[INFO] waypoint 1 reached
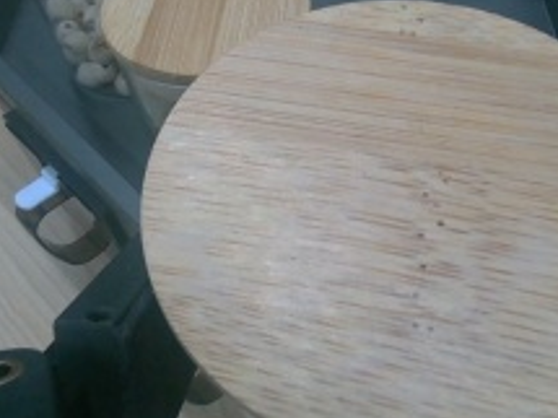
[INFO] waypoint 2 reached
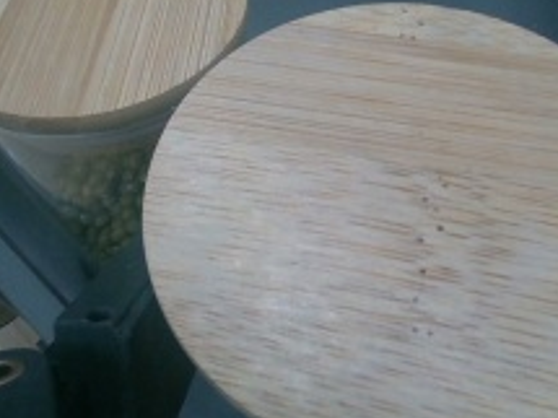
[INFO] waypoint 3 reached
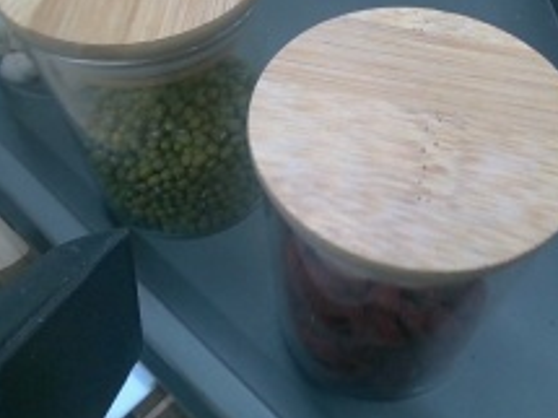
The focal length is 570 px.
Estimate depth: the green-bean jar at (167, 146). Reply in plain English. Relative to the camera, the green-bean jar at (167, 146) sits at a depth of 0.154m.
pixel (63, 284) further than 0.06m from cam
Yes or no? yes
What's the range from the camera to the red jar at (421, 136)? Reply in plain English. The camera sees the red jar at (421, 136) at a depth of 0.102m.
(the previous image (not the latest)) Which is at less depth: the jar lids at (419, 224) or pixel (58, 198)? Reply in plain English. Of the two, the jar lids at (419, 224) and pixel (58, 198), the one nearest the camera is the jar lids at (419, 224).
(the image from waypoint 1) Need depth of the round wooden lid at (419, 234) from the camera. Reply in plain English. In camera coordinates, the round wooden lid at (419, 234) has a depth of 0.055m.
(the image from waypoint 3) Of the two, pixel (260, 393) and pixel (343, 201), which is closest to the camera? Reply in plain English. From the camera's viewpoint, the closer of pixel (260, 393) and pixel (343, 201) is pixel (343, 201).
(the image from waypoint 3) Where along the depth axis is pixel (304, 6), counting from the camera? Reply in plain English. Pixel (304, 6) is at a depth of 0.253m.
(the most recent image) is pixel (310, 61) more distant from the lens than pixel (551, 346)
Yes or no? no
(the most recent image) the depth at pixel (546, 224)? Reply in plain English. Pixel (546, 224) sits 0.090m from the camera.
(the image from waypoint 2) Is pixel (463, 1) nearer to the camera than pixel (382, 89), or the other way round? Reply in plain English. In the comparison between pixel (382, 89) and pixel (463, 1), the closer to the camera is pixel (382, 89).
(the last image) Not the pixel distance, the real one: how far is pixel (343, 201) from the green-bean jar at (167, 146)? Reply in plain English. The distance separating pixel (343, 201) and the green-bean jar at (167, 146) is roughly 0.073m.
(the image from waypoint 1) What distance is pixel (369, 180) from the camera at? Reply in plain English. Looking through the camera, pixel (369, 180) is about 0.059m away.
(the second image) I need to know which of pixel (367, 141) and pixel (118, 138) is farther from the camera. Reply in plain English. Depth comparison of pixel (367, 141) and pixel (118, 138): the farther is pixel (118, 138).
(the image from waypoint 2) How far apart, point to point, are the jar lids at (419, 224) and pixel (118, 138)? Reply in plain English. The distance separating the jar lids at (419, 224) and pixel (118, 138) is roughly 0.070m.
